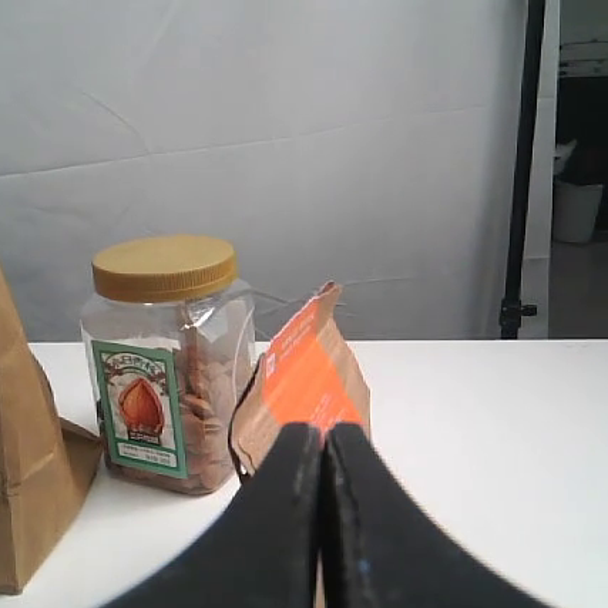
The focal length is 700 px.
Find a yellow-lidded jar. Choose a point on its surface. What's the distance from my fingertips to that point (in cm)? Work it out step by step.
Where the fingertips would meet: at (320, 510), depth ≈ 12.0 cm
Yellow-lidded jar: at (168, 312), depth ≈ 45.2 cm
Ahead = object depth - fingertip depth = 45.2 - 12.0 = 33.2 cm
Right of the fingertips ≈ -9.4 cm
Down from the fingertips ≈ -3.4 cm
Distance = √(ahead² + right² + down²) = √(33.2² + (-9.4)² + (-3.4)²) = 34.7 cm
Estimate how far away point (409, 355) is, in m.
0.685
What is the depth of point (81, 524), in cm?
46.4
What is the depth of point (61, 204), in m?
0.949
